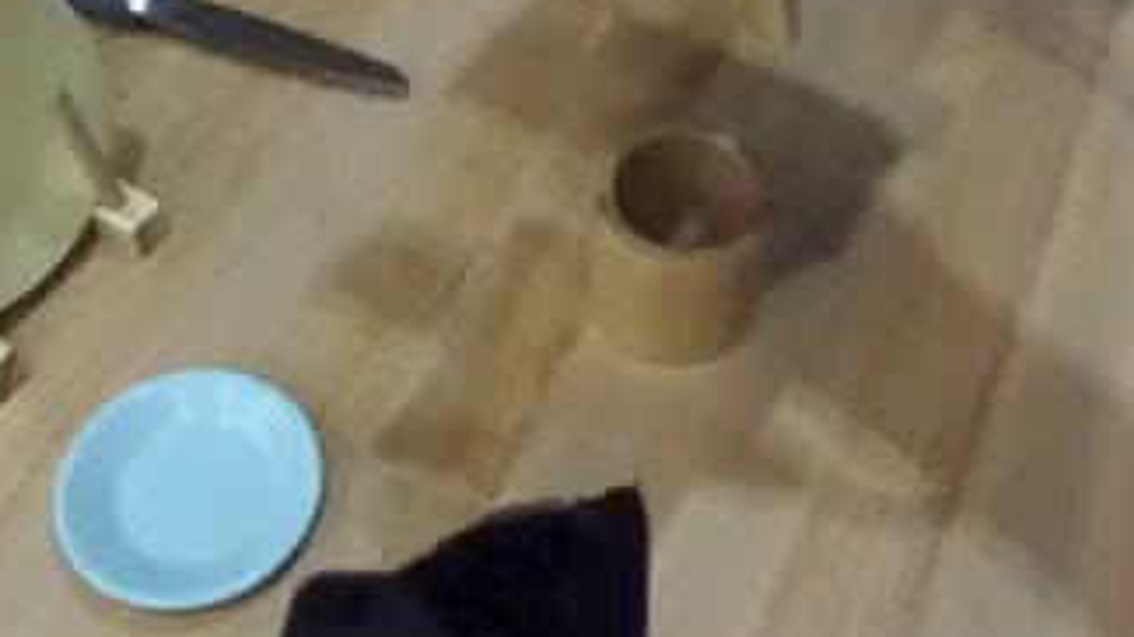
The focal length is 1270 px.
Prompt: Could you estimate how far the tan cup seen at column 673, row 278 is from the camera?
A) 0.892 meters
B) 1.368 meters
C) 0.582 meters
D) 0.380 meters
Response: D) 0.380 meters

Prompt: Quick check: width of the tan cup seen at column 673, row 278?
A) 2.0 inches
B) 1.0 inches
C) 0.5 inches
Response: A) 2.0 inches

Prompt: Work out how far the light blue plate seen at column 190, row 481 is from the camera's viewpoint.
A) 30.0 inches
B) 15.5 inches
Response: B) 15.5 inches

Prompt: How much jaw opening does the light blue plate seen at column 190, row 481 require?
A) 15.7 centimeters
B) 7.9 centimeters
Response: B) 7.9 centimeters

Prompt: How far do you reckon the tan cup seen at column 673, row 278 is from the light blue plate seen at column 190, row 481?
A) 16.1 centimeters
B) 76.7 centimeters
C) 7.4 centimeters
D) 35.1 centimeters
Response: A) 16.1 centimeters

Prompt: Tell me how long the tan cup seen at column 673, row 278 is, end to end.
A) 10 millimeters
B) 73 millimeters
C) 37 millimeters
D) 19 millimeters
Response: B) 73 millimeters

